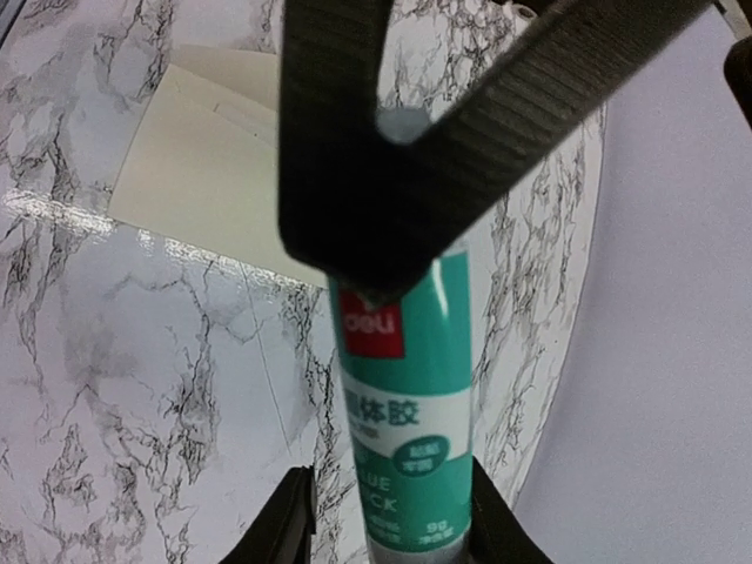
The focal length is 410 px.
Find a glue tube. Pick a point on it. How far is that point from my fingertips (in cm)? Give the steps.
Where the fingertips would meet: pixel (370, 484), depth ≈ 9.4 cm
Glue tube: pixel (405, 355), depth ≈ 4.9 cm
Forward = object depth - fingertip depth = 4.9 - 9.4 = -4.5 cm
Right of the fingertips ≈ 0.4 cm
Down from the fingertips ≈ -4.2 cm
Total distance = √(forward² + right² + down²) = √((-4.5)² + 0.4² + (-4.2)²) = 6.2 cm
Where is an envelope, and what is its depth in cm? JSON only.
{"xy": [196, 181], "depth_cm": 24.7}
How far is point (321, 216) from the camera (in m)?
0.04
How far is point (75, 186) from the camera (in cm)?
20.4
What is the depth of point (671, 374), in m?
0.43
